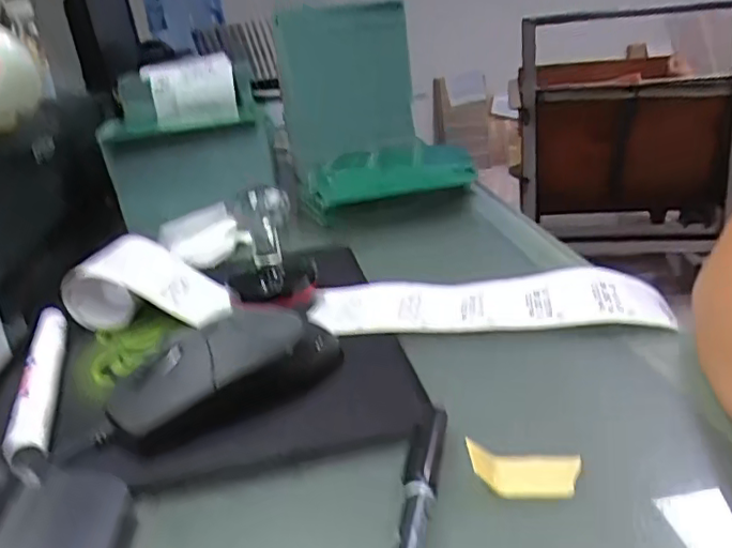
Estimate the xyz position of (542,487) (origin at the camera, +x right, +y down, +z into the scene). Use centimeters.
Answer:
(6.4, 7.8, 23.6)

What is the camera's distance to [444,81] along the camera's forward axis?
2.53 meters

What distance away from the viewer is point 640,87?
1707 millimetres

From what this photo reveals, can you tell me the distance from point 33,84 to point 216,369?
0.739ft

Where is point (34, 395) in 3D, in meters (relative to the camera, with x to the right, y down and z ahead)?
(-0.154, 0.056, 0.300)

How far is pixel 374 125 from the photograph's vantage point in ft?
2.48

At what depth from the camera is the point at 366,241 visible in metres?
0.55

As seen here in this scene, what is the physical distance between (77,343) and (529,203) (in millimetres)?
1724

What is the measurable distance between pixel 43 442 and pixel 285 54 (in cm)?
52.2

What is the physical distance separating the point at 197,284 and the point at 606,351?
9.88 inches

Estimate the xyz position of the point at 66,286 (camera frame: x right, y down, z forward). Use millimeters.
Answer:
(-179, 7, 388)

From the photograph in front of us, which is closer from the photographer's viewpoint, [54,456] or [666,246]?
[54,456]

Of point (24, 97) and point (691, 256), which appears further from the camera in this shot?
point (691, 256)

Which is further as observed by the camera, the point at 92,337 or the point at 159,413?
the point at 92,337

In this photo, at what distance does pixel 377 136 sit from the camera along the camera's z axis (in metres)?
0.78

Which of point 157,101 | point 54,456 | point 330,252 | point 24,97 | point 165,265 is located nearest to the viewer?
point 54,456

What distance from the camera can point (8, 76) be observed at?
0.36 m

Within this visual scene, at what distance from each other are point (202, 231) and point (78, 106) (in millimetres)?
214

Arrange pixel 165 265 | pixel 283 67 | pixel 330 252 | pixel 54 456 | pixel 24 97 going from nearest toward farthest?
pixel 54 456, pixel 24 97, pixel 165 265, pixel 330 252, pixel 283 67

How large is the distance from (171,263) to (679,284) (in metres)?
2.12

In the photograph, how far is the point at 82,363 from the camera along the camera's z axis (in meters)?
0.36

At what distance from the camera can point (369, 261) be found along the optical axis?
0.56 m

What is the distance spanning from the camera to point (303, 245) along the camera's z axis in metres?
0.51
